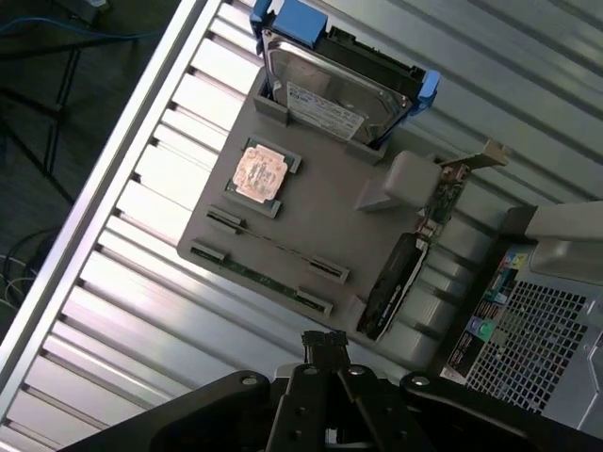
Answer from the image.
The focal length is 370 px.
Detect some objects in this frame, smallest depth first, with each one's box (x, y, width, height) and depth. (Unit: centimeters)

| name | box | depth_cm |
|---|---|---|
| hard drive | [252, 0, 187, 148] | 23.4 |
| CPU processor | [232, 145, 55, 58] | 34.7 |

